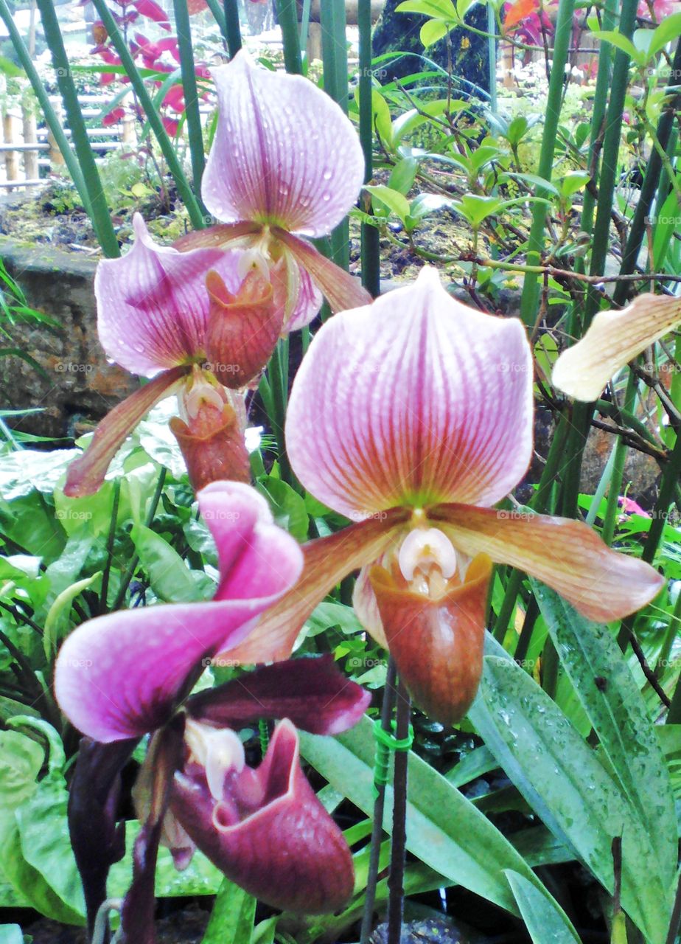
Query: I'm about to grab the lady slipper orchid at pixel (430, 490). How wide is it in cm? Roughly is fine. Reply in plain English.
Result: To fit around the lady slipper orchid at pixel (430, 490), the fingers should spread 10 centimetres.
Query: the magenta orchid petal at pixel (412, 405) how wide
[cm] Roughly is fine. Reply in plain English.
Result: Width-wise, the magenta orchid petal at pixel (412, 405) comes in at 6 centimetres.
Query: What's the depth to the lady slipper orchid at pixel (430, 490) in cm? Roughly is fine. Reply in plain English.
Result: The estimated depth of the lady slipper orchid at pixel (430, 490) from the camera is 25 centimetres.
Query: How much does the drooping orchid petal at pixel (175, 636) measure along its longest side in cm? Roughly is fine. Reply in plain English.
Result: Physically, the drooping orchid petal at pixel (175, 636) is about 6 centimetres in length.
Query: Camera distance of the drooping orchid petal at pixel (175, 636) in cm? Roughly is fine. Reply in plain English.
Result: The camera sees the drooping orchid petal at pixel (175, 636) at a depth of 19 centimetres.
